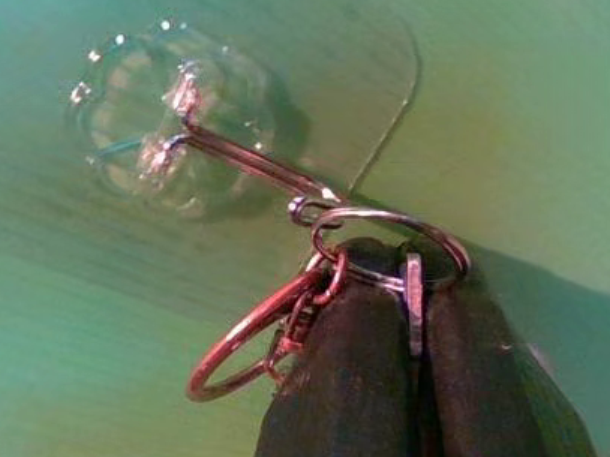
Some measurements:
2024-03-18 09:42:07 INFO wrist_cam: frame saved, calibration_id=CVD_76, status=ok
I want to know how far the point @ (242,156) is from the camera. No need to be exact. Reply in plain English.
Roughly 9 centimeters.
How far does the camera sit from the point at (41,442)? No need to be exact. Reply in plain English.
Around 11 centimeters.
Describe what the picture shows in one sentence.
Dark gripper fingers hold a bunch of metal rings, one of them reddish, linked to a clear, round, shiny ornament over a greenish surface.
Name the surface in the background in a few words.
A smooth, greenish surface
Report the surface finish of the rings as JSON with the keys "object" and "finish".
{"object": "rings", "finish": "shiny metallic"}
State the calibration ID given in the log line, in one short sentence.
The calibration ID is CVD_76.
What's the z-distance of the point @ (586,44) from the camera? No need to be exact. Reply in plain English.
Estimated at 10 centimeters.
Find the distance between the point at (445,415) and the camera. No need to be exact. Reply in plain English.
7 centimeters, roughly.
